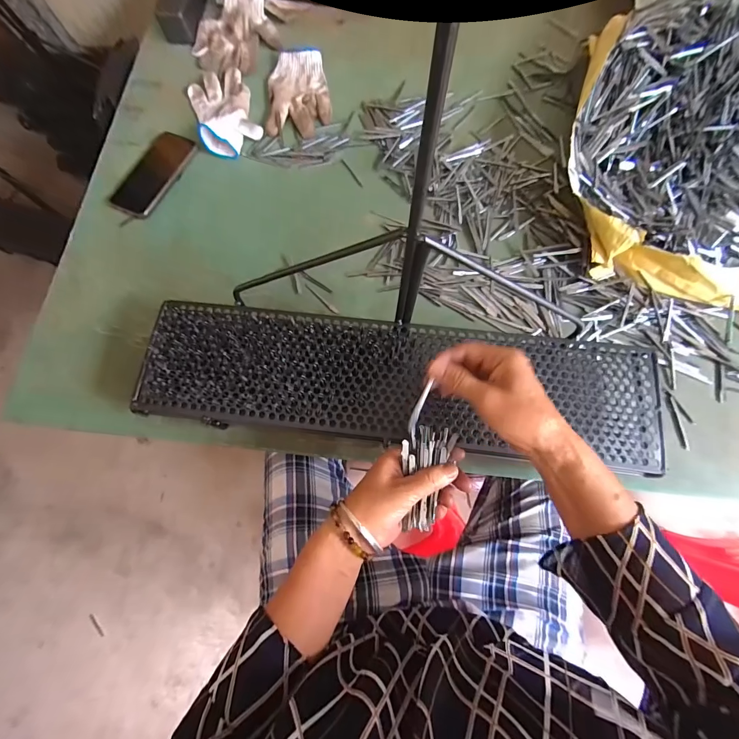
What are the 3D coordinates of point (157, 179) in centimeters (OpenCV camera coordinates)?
(-34.9, -31.2, 57.6)

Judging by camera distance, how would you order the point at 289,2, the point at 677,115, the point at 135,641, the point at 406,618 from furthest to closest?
the point at 135,641
the point at 289,2
the point at 677,115
the point at 406,618

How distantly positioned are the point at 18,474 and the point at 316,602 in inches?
52.38

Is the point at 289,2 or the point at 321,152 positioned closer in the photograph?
the point at 321,152

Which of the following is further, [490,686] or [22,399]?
[22,399]

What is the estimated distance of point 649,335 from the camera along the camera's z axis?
0.483m

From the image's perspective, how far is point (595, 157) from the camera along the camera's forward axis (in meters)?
0.521

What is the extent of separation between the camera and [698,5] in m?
0.520

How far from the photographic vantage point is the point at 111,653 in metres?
0.970

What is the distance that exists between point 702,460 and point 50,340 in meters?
0.905

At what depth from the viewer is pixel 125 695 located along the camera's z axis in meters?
0.984

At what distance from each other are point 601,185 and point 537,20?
1.331ft

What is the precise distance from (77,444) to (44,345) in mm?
880

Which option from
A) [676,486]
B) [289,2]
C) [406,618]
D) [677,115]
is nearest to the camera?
[406,618]

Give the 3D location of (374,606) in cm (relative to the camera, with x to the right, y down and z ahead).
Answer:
(0.6, 28.9, 42.7)

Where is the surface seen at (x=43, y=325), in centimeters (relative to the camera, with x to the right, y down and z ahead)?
(-47.6, -6.5, 51.0)

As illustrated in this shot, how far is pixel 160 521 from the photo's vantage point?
1031 mm

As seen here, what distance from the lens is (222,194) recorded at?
576 mm

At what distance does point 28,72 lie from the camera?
1079 mm

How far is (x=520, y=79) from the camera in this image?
621mm

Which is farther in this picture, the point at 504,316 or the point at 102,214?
the point at 102,214

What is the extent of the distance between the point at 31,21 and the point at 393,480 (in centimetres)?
159.1

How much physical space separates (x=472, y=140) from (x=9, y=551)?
5.442 ft
